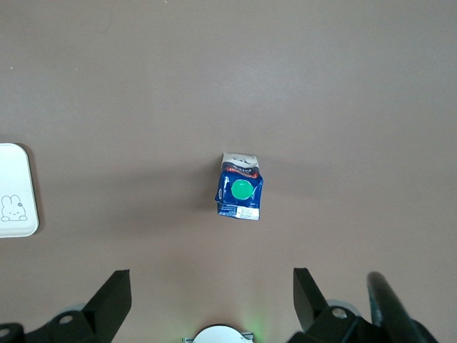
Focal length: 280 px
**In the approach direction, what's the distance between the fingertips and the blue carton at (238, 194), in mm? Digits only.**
280

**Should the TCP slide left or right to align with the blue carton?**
right

